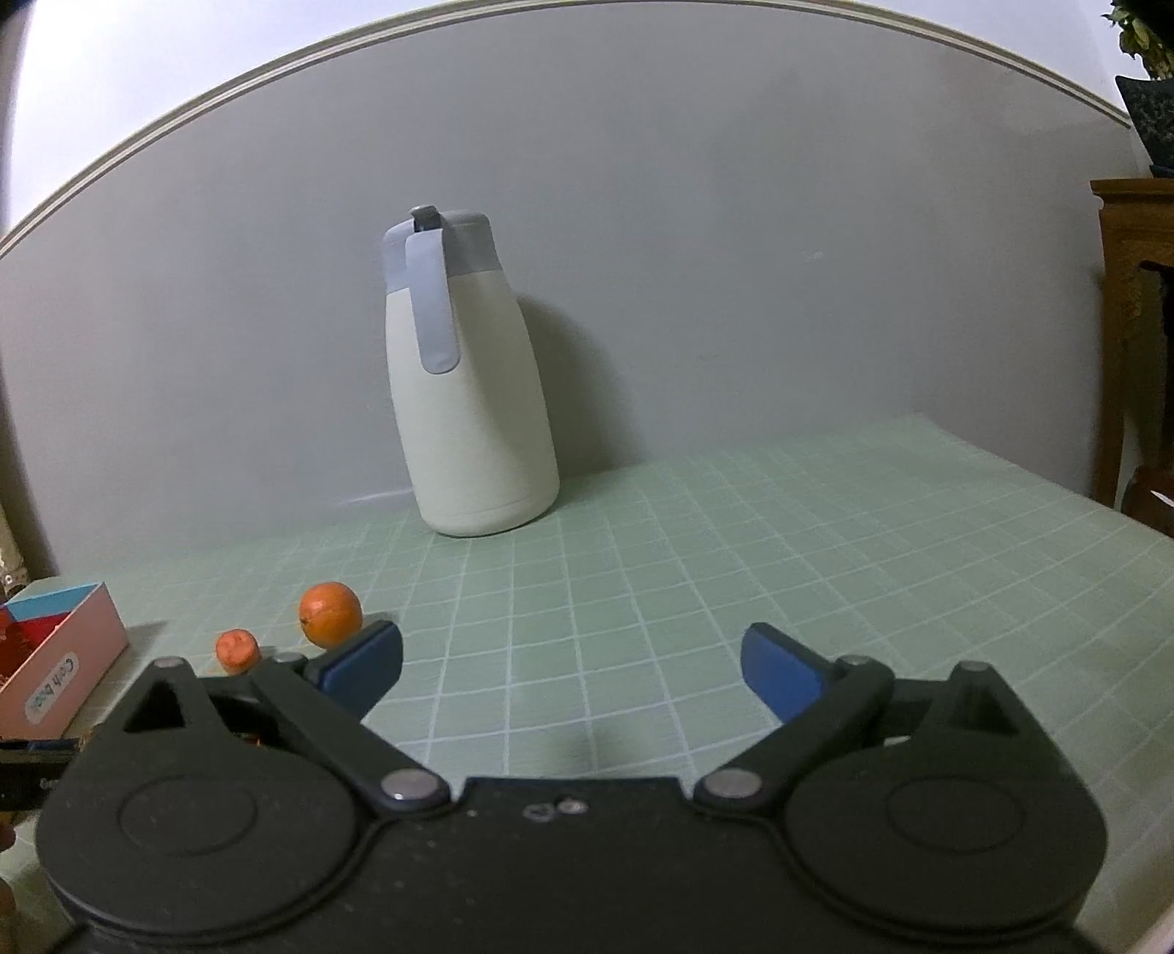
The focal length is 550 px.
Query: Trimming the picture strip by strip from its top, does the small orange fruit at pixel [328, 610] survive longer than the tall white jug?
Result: yes
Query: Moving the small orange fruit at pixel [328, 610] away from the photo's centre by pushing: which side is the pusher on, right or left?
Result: right
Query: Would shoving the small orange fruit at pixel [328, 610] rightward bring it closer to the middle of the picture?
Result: yes
